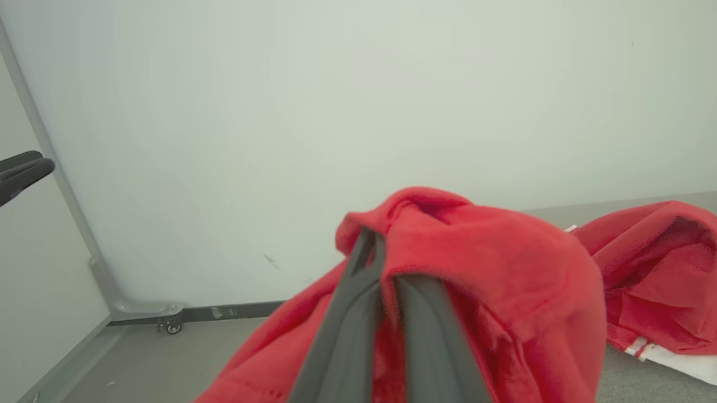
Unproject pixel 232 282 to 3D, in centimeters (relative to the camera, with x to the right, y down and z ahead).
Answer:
(-34.8, 22.6, 98.8)

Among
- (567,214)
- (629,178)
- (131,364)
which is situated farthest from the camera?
(131,364)

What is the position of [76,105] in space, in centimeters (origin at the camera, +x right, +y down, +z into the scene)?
(-66.7, -22.7, 84.8)

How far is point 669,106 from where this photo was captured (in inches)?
27.44

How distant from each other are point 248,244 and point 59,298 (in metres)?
0.462

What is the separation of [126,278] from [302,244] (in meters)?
0.534

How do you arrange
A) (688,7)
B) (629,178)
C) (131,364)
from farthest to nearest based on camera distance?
(131,364), (629,178), (688,7)

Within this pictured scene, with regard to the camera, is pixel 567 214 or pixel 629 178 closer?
pixel 567 214

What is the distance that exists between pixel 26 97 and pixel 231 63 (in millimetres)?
522

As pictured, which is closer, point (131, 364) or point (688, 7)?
point (688, 7)

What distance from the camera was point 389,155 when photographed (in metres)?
0.806

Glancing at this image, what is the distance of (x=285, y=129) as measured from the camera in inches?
31.98

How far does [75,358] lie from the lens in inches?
34.44

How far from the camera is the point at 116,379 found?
869mm

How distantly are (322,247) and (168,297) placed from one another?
0.495 metres

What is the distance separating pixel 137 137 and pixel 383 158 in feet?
1.928

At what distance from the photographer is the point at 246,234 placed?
92.5 centimetres

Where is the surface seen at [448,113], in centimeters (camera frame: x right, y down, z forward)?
(19.2, -18.7, 75.7)

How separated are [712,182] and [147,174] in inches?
51.74

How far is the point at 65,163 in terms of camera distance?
0.902 meters

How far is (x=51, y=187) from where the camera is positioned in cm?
87.8

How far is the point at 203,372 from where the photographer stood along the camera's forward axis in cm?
84.8
